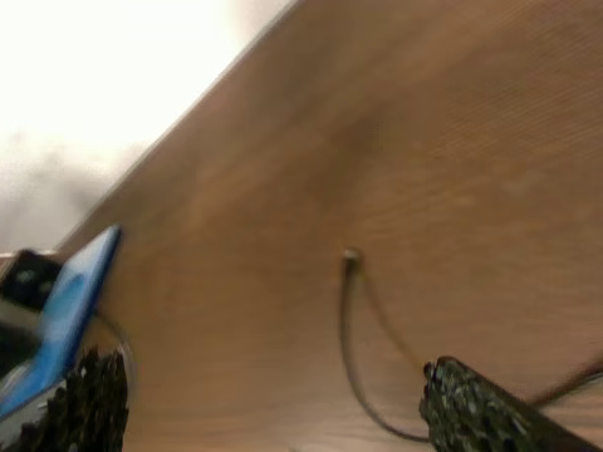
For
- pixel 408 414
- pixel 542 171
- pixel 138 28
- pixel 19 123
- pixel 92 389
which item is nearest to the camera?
pixel 92 389

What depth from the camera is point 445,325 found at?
1.017 ft

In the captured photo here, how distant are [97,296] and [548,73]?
0.31 m

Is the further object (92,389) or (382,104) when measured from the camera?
(382,104)

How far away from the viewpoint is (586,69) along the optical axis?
25.1cm

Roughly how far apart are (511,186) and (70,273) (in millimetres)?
304

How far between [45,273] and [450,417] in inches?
12.82

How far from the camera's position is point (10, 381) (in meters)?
0.23

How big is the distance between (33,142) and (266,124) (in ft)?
1.08

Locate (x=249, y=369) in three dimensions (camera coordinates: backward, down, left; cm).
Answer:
(-46.4, 16.4, 6.0)

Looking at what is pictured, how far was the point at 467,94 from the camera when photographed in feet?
0.97

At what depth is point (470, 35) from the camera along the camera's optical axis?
29.5cm

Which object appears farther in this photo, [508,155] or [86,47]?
[86,47]

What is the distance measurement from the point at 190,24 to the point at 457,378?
417 mm

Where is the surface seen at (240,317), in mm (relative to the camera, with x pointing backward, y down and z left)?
(-472, 106, 71)

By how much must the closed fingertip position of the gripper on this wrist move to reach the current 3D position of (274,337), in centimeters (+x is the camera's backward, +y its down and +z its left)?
(-33.9, 8.4, 2.4)

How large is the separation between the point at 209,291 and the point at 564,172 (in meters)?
0.40

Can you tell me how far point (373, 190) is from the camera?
0.35 meters

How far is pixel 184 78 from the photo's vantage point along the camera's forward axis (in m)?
0.48

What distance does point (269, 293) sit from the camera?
1.443ft

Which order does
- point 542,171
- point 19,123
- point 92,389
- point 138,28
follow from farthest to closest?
1. point 19,123
2. point 138,28
3. point 542,171
4. point 92,389

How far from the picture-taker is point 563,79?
258 mm

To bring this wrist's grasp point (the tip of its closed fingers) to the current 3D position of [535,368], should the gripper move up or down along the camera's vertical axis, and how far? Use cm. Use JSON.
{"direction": "down", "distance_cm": 5.8}

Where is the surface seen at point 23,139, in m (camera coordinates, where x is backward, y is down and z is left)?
(-0.508, -0.112, 0.362)

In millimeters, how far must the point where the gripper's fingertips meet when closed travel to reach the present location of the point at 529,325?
236

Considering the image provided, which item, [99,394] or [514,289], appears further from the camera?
[514,289]

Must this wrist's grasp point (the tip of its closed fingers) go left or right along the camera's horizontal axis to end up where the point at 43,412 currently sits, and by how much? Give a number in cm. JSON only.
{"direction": "left", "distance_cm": 3.7}
